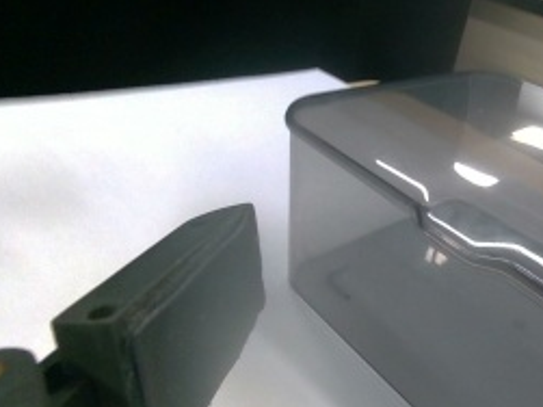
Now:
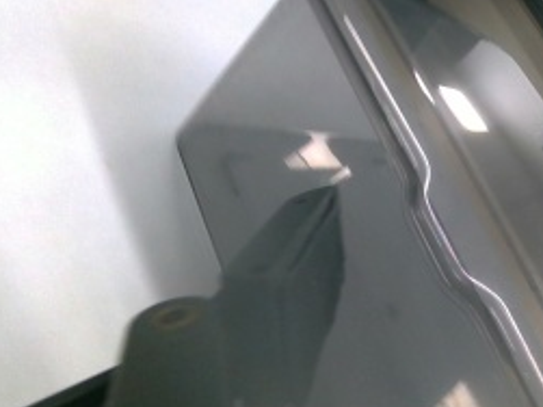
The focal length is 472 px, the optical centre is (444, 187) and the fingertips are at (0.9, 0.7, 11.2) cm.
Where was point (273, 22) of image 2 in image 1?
[296, 165]
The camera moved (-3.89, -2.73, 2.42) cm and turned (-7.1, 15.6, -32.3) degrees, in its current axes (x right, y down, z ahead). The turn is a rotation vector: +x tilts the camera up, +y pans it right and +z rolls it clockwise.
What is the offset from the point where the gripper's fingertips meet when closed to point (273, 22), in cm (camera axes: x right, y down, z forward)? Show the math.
Match in image 1: (296, 165)
Lens distortion: small
With the camera's turn undone = (296, 165) rotated by (7.1, -15.6, 32.3) degrees = (199, -25)
Disparity in x = 199 - 273 = -74 px
Pixels from centre = 199 - 444 = -245 px
Depth = (focal length * move right - pixels from centre * move ahead) / disparity = (472 * (-3.89) - (-245) * 2.42) / (-74) = (-1836.08 - (-592.9)) / (-74) = -1243.18 / (-74) = 16.8 cm
Right of the camera = (x - centre x) * depth / focal length = (273 - 444) * 16.8 / 472 = -6.1 cm
Down from the camera = (y - centre y) * depth / focal length = (22 - 187) * 16.8 / 472 = -5.9 cm
Offset = (right, down, depth) - fingertips = (-6.1, -5.9, 16.8) - (0.9, 0.7, 11.2) = (-7.0, -6.6, 5.6) cm
Between the fingers? no
